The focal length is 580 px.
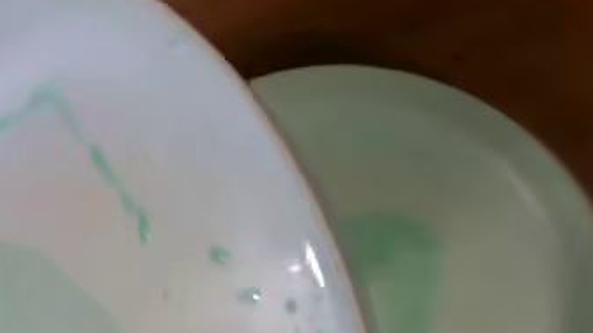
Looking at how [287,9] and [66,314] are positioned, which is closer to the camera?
[66,314]

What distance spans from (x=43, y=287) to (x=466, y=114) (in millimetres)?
138

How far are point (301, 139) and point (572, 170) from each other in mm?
98

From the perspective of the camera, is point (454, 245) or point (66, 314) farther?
point (454, 245)

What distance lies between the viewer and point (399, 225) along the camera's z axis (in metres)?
0.206

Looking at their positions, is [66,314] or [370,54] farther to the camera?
[370,54]

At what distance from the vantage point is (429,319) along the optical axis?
0.669 ft

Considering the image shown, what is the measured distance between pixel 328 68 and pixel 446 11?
0.047m

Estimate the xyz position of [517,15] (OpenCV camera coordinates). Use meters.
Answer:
(0.078, -0.053, 0.196)

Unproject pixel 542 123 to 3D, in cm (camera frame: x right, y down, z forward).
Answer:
(8.8, -1.6, 19.5)

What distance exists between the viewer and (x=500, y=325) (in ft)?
0.652

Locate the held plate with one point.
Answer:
(77, 280)

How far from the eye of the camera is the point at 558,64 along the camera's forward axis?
7.61 inches

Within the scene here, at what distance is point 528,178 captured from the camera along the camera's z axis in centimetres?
19.3

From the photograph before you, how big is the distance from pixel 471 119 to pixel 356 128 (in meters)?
0.041

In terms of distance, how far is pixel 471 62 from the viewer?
20.1cm

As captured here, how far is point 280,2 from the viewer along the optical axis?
0.217m

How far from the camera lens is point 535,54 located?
0.195m
